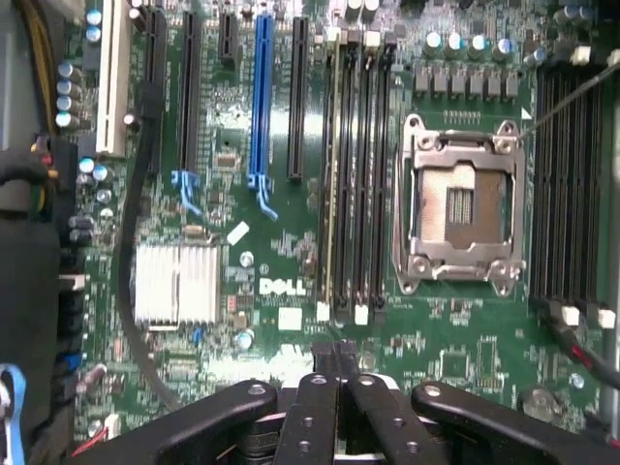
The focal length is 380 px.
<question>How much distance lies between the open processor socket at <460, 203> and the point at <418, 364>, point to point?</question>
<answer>10 cm</answer>
